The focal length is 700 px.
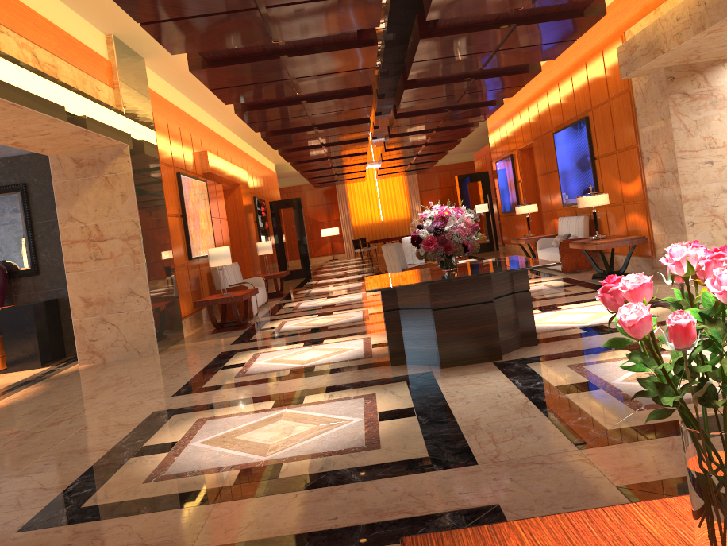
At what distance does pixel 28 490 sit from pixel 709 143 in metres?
8.33

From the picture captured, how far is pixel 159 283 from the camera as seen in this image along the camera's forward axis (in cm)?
966

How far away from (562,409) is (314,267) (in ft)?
79.9

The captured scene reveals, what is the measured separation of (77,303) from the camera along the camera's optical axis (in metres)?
9.17

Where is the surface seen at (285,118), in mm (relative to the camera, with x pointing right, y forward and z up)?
(-1322, 11782, 2617)

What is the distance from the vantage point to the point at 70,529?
3.47 meters

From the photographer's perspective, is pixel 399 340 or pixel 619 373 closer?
pixel 619 373

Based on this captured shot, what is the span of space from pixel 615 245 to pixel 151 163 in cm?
658

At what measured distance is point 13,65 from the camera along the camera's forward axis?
20.1 ft

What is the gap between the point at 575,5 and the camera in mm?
7653

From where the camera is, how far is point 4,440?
5.56 m

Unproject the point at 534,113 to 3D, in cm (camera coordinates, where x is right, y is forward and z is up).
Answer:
(367, 1486, 342)

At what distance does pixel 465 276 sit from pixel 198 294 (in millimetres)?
7287

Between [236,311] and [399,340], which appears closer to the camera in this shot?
[399,340]

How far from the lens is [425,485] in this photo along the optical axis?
11.0ft

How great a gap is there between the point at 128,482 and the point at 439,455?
178 cm

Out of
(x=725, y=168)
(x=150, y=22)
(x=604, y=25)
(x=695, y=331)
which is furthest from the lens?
(x=604, y=25)

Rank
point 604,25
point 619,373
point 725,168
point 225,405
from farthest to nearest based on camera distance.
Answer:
point 604,25 → point 725,168 → point 225,405 → point 619,373

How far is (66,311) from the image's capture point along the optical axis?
10237 millimetres

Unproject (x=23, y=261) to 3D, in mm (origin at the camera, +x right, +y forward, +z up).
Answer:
(-4880, 10169, 164)

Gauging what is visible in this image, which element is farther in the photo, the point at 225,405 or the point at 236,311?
the point at 236,311

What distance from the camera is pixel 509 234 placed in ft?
63.0

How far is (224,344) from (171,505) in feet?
18.8
